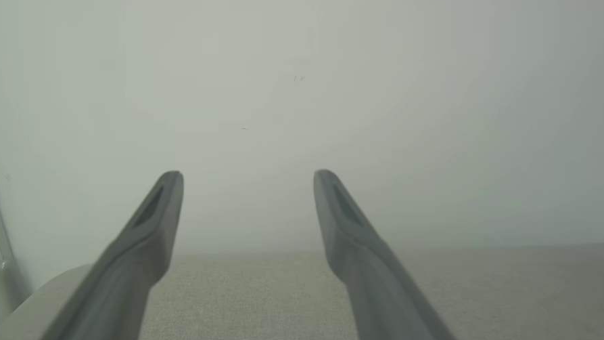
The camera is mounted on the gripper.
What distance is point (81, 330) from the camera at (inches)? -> ~2.1 inches
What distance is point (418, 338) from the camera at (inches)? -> ~2.4 inches
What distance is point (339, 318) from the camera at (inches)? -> ~14.5 inches
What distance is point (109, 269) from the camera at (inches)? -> ~2.6 inches
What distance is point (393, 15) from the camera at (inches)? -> ~23.5 inches
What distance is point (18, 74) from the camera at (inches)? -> ~22.0 inches
